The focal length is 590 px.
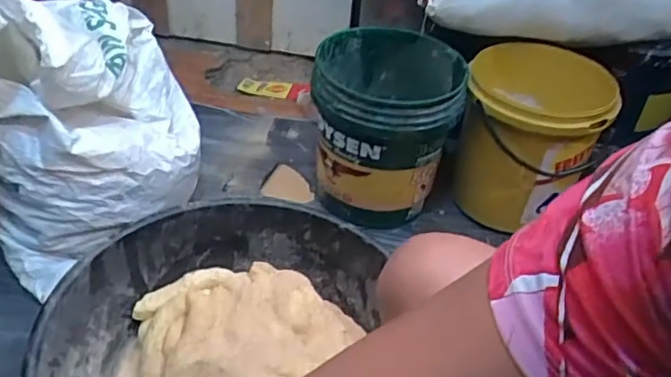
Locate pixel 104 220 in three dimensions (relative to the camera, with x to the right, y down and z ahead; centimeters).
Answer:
(-39.6, 5.5, 101.6)

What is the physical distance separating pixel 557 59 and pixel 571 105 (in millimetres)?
107

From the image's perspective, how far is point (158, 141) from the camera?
3.468ft

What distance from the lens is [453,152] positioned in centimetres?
143.8

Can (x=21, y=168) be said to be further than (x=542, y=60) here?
No

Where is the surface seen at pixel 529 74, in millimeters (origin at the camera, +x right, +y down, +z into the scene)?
(403, -236, 1230)

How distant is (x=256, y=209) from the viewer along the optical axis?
1.034 meters

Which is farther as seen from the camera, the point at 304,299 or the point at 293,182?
the point at 293,182

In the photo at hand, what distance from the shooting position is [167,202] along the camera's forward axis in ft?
3.565

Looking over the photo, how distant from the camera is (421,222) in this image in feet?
4.056

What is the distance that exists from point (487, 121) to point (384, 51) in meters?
0.264

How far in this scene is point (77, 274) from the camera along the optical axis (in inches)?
34.97

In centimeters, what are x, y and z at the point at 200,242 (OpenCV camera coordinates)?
(-23.5, 9.5, 103.7)

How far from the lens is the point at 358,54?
1.211m

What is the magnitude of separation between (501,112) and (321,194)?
16.38 inches

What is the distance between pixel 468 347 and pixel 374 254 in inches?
28.17

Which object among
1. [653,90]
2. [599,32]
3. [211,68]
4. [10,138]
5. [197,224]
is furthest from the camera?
[211,68]

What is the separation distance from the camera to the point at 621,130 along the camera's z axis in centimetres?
137.0

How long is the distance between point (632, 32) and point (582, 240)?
110.4 centimetres

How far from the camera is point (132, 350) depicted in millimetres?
955

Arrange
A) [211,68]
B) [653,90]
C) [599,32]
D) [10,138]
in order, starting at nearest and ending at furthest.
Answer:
[10,138]
[599,32]
[653,90]
[211,68]

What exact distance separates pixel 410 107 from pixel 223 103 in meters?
0.696
